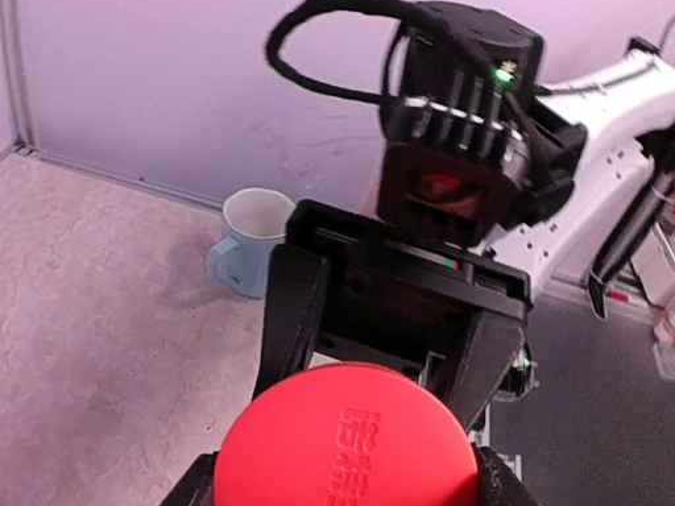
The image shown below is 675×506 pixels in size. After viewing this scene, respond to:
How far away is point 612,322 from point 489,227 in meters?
0.665

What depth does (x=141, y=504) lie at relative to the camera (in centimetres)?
35.0

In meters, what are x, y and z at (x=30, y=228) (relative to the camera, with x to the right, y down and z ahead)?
(-0.420, -0.032, 0.543)

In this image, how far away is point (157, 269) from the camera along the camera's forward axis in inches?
21.58

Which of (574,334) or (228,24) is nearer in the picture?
(228,24)

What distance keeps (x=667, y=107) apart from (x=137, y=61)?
0.652 metres

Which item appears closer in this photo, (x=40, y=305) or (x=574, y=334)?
(x=40, y=305)

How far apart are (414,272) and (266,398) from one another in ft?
0.321

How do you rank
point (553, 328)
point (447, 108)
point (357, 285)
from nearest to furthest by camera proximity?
point (447, 108) → point (357, 285) → point (553, 328)

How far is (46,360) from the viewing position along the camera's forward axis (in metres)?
0.422

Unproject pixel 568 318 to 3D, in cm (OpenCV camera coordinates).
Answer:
(34.7, 9.9, 63.7)

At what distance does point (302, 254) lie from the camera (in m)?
0.165

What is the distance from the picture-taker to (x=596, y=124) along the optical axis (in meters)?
0.274

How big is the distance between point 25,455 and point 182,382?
0.599 ft

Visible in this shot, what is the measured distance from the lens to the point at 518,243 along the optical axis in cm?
42.5

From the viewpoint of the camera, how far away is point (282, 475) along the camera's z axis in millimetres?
76

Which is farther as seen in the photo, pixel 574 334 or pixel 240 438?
pixel 574 334

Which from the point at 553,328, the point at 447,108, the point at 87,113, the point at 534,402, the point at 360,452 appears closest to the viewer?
the point at 360,452

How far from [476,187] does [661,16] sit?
0.539m

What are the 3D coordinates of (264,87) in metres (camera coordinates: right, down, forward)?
(-0.098, -0.221, 0.592)

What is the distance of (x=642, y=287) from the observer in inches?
28.73

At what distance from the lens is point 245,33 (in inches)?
21.44

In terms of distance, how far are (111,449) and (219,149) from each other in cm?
44.9
